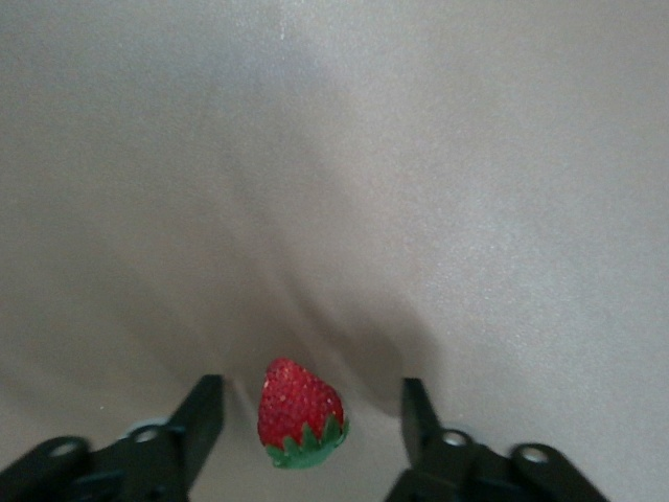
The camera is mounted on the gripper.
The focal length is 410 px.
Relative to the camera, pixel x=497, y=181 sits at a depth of 13.8 cm.
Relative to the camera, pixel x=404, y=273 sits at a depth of 14.4 cm.
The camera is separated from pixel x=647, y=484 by 15.6 cm.
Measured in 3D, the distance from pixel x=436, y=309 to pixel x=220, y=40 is 11.7 cm.
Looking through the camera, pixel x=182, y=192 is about 14.0 cm away.
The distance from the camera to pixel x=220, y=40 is 13.2 cm.
